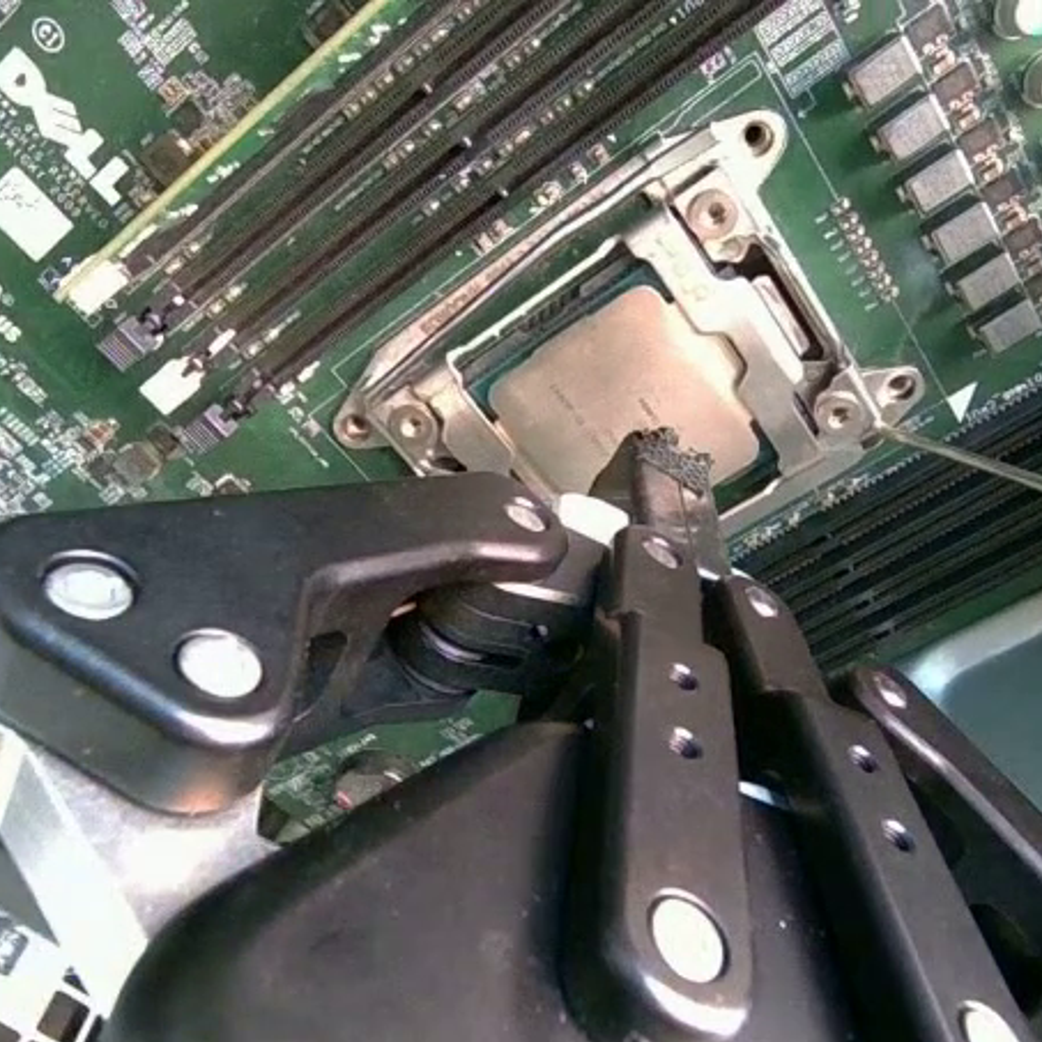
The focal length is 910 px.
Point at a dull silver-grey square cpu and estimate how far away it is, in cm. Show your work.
Position in the image: (576, 382)
Edge pixels: (538, 472), (735, 349)
Size in pixels = √((735 − 538)² + (472 − 349)²) = 232 px
Real size ≈ 4.5 cm
Depth = focal length × real size ÷ size in pixels = 910 × 4.5 ÷ 232 = 17.7 cm
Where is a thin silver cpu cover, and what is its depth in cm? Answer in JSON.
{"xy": [764, 311], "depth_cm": 16.5}
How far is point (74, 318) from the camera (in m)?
0.175
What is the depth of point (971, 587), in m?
0.204
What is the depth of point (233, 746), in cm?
6.7
